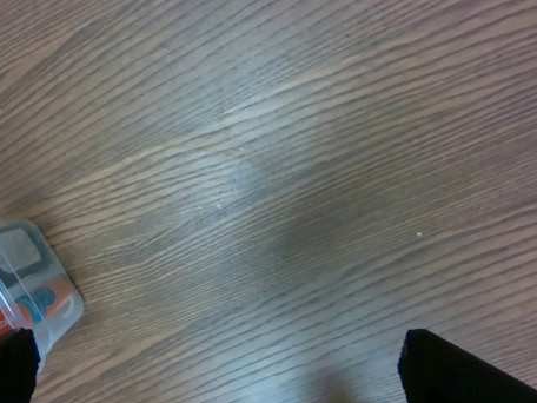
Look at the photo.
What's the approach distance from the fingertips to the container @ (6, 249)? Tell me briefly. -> 19.5cm forward.
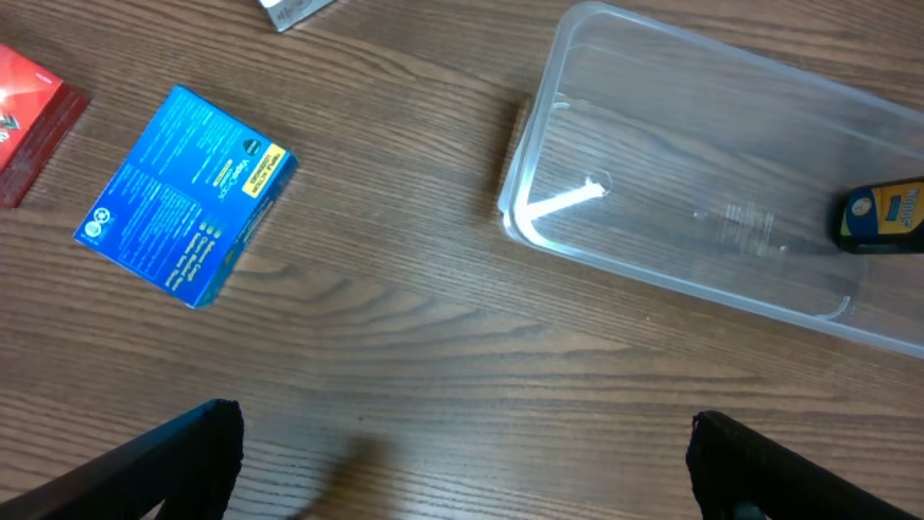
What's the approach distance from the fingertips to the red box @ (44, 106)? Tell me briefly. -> 21.2cm forward.
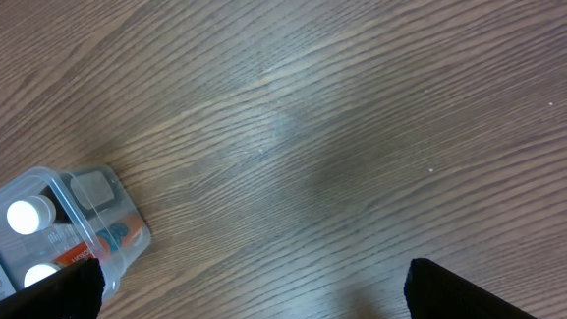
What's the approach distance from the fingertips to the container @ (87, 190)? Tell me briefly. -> 20.2cm forward.
